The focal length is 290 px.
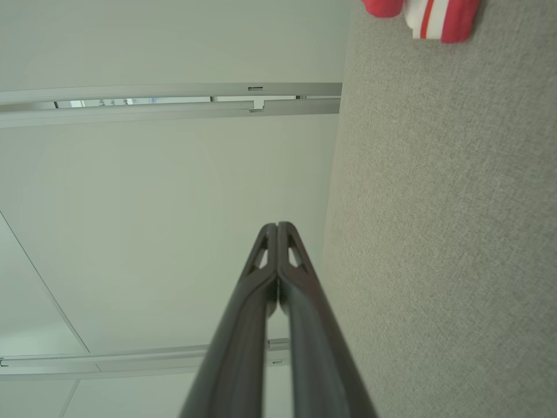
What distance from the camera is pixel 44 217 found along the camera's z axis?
0.80m

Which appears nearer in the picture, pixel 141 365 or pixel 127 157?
pixel 127 157

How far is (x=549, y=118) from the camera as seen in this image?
0.406 ft

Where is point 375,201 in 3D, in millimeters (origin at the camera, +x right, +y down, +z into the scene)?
(99, -8, 294)

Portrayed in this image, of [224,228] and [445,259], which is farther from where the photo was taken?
[224,228]

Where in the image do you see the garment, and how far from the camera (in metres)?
(440, 20), 0.158 metres

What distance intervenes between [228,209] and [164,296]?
1.398ft

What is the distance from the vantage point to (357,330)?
0.37 m

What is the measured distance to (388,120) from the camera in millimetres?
258

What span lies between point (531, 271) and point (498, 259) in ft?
0.06

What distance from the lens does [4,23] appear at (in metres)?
0.56

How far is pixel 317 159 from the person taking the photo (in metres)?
0.80

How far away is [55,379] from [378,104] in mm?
1567

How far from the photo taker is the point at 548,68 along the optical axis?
0.399ft

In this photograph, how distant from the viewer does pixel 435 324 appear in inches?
8.36

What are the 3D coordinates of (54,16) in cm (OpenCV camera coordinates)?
(-47.9, -41.3, 56.6)

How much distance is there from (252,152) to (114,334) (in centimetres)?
90.1
